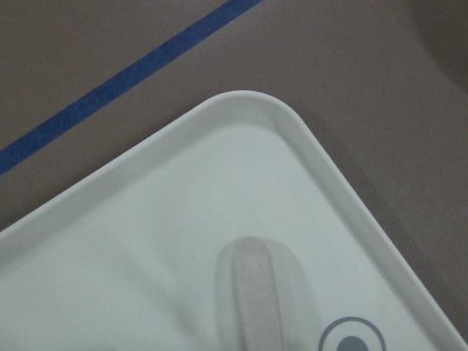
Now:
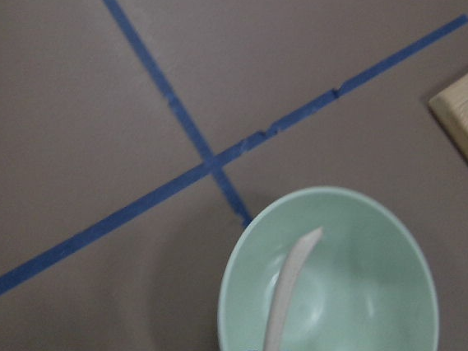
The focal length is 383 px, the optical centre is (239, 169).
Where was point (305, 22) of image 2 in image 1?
out of view
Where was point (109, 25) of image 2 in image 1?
out of view
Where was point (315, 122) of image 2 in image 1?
out of view
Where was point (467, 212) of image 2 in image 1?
out of view
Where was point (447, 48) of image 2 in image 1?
out of view
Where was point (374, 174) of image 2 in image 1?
out of view
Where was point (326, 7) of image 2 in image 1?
out of view
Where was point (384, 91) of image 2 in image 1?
out of view
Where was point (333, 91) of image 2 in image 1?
out of view
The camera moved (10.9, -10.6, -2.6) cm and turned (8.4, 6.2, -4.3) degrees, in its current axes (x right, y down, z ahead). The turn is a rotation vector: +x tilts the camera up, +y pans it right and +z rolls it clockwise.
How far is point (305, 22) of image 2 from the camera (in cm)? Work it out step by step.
Match in image 1: out of view, so can't triangulate
Depth by eye: about 33.4 cm
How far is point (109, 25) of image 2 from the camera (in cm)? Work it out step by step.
Match in image 1: out of view, so can't triangulate
Depth by eye: about 29.4 cm
